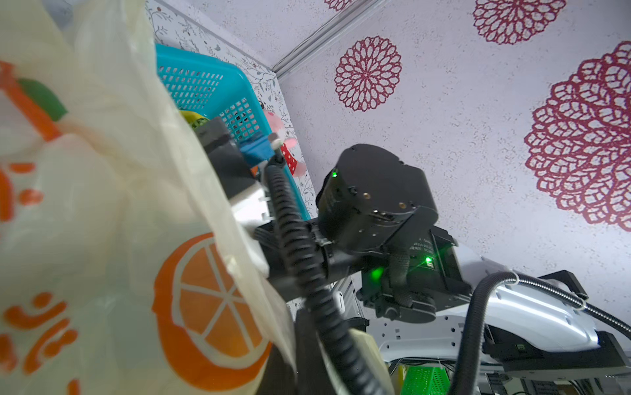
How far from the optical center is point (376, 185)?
0.133m

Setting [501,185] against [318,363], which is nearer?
[318,363]

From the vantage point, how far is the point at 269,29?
651 millimetres

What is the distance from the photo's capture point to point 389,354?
40.1cm

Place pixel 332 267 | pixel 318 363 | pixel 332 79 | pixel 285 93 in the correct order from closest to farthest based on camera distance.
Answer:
1. pixel 318 363
2. pixel 332 267
3. pixel 332 79
4. pixel 285 93

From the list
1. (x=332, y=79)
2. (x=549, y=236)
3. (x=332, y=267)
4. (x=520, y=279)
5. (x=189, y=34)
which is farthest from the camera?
(x=332, y=79)

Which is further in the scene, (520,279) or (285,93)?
(285,93)

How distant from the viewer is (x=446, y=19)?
0.592 meters

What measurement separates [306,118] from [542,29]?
0.631 m

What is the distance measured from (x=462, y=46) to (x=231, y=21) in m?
0.618

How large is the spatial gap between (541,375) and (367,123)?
62.9cm

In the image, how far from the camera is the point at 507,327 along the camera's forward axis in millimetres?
233

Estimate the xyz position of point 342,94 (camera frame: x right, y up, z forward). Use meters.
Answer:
(0.155, 0.327, 0.753)

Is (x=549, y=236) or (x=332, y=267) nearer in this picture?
(x=332, y=267)

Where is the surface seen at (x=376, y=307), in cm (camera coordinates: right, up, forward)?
(6.7, -8.9, 18.6)

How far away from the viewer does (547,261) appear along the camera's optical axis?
556 mm

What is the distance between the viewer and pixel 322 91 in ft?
2.578

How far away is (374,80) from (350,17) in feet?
0.632

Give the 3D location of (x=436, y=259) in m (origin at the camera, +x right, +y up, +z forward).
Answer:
(0.126, -0.054, 0.198)

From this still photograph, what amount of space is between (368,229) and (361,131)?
2.196ft

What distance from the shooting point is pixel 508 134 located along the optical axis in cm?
56.1

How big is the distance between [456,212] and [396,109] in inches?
13.27

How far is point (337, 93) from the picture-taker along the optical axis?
76.2cm
